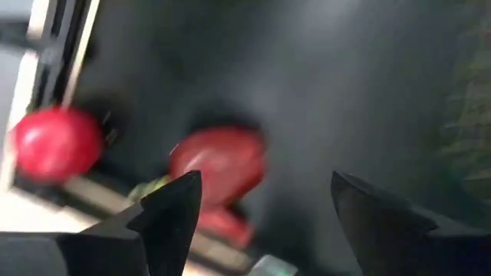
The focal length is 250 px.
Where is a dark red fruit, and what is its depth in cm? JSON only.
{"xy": [219, 165], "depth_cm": 21.8}
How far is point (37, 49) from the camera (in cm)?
21.5
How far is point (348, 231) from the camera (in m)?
0.092
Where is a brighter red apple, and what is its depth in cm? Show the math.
Position in the image: (57, 142)
Edges: (54, 109), (64, 180)
Size in pixels = √((64 - 54)² + (180 - 109)²) = 72 px
Real size ≈ 6.7 cm
Depth = focal length · real size / size in pixels = 250 · 6.7 / 72 = 23.3 cm
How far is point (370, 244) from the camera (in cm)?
7.8
